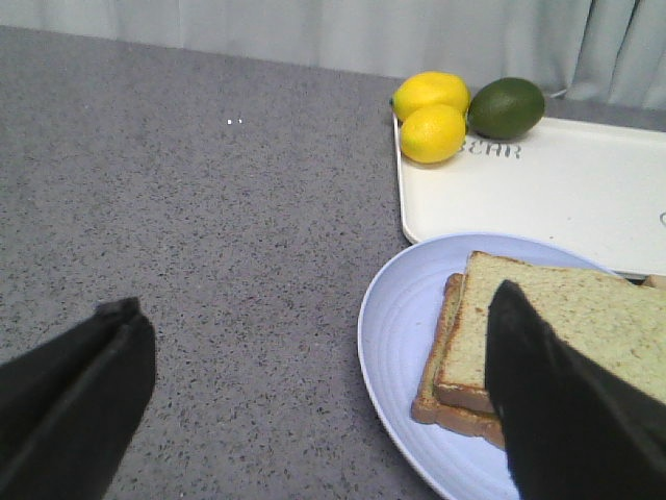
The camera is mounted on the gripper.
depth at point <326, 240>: 0.421 m
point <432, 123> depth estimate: 0.497 m
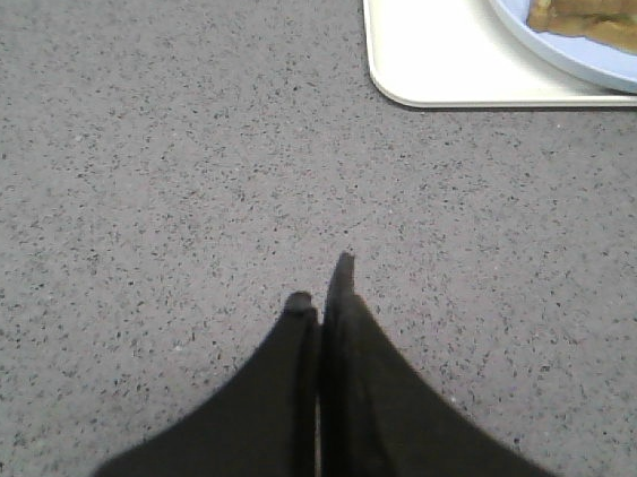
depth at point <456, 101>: 0.355 m
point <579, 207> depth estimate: 0.337 m
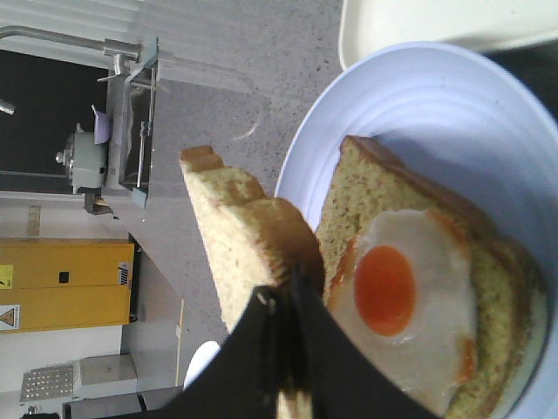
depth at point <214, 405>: 0.064 m
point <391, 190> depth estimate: 0.211 m
